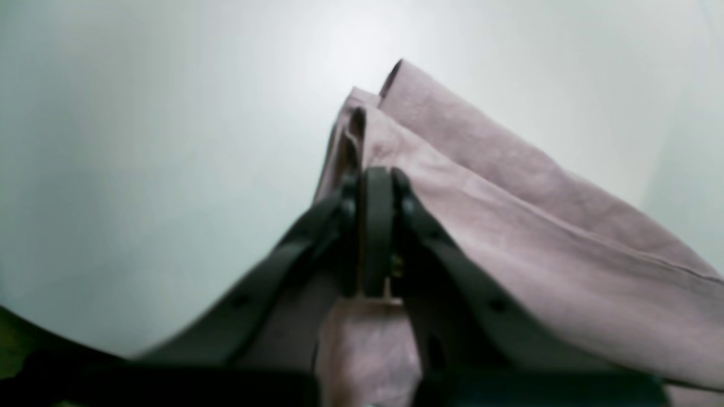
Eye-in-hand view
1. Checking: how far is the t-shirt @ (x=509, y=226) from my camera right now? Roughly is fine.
~17 centimetres
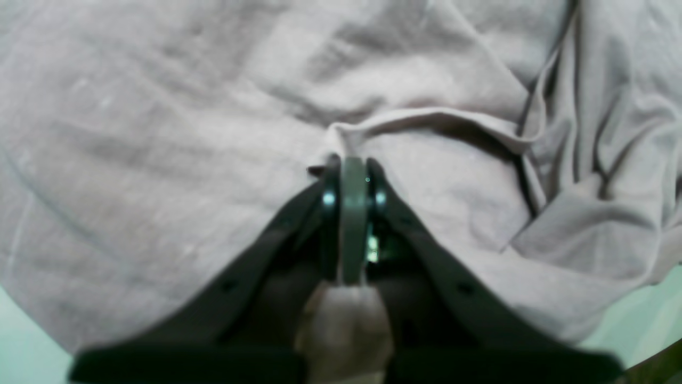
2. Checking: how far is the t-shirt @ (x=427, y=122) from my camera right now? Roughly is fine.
~13 centimetres
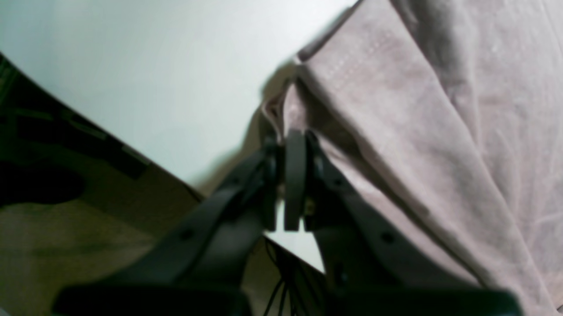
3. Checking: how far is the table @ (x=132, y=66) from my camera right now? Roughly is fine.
~11 centimetres
